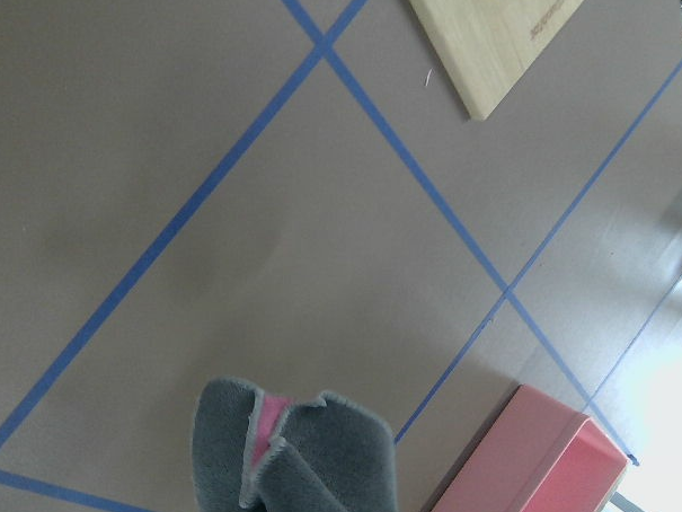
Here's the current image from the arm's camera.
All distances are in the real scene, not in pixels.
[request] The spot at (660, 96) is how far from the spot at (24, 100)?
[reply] 72.3cm
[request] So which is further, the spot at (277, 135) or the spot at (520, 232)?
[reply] The spot at (520, 232)
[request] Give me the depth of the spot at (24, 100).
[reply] 30.6cm
